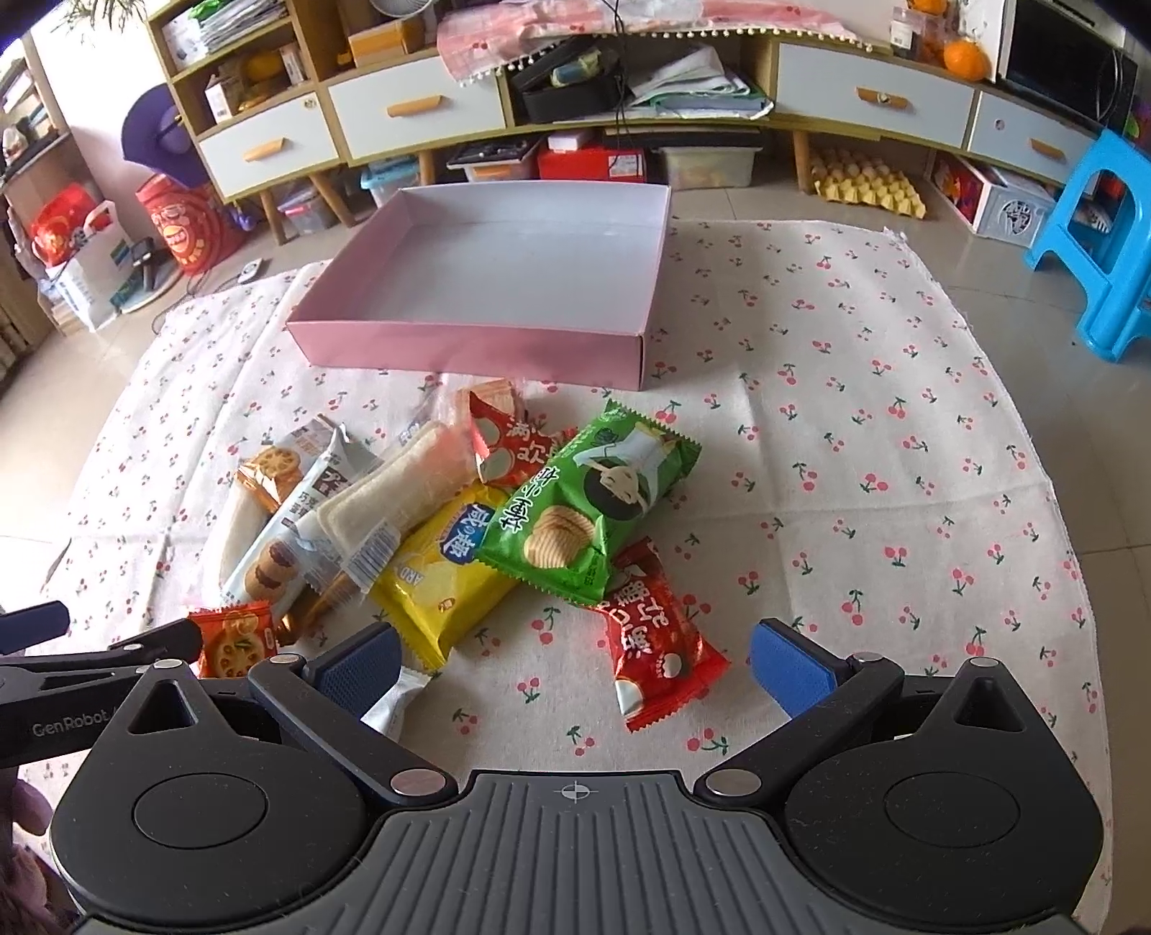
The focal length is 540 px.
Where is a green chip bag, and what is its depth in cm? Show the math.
Location: (583, 503)
Edge pixels: (542, 469), (632, 532)
Apparent size = sqrt((632 - 542)^2 + (532 - 469)^2) = 110 px
Real size ≈ 4.7 cm
Depth = focal length * real size / apparent size = 540 * 4.7 / 110 = 23.1 cm
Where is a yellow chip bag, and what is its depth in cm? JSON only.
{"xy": [439, 575], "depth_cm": 24.6}
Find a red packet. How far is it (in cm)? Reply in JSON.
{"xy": [654, 647], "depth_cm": 21.5}
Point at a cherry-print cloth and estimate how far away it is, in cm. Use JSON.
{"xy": [863, 460], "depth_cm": 27.9}
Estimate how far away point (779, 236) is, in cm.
40.2
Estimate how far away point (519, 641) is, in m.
0.247
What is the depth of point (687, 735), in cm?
21.4
